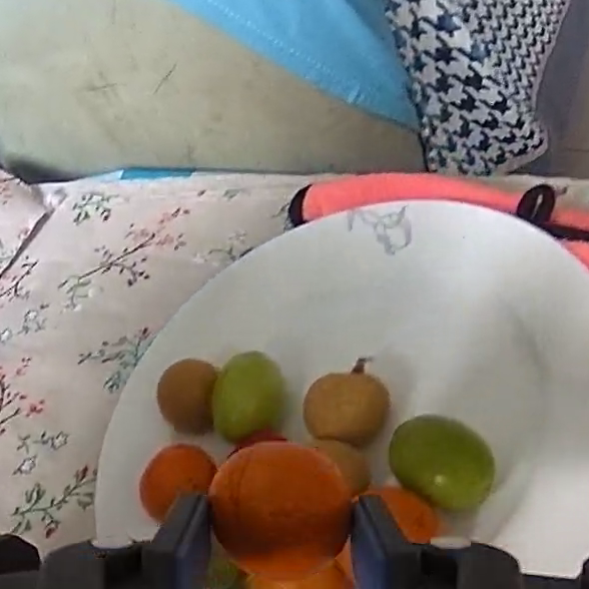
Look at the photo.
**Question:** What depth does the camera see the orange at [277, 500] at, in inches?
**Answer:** 5 in

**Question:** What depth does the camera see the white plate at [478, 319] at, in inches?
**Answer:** 11 in

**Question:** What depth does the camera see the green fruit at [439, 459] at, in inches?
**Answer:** 9 in

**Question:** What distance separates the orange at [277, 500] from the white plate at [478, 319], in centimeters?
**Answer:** 16 cm

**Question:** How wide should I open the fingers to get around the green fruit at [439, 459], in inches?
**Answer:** 1 in

